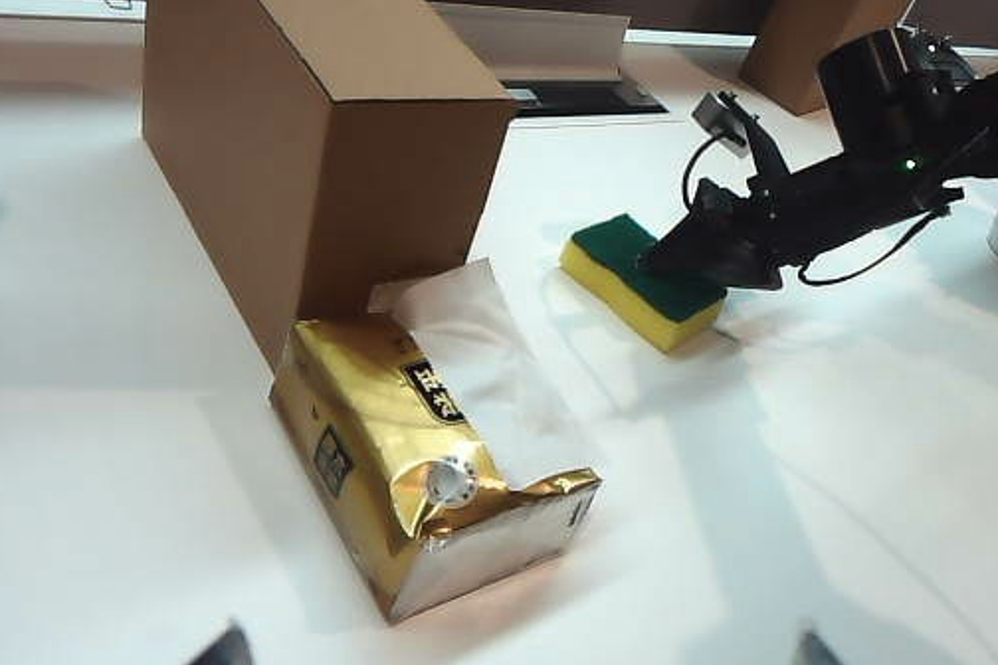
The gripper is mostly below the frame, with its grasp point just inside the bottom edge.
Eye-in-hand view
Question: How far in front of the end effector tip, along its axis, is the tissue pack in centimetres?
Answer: approximately 23.2cm

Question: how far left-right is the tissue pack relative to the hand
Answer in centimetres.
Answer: left: 7.1cm

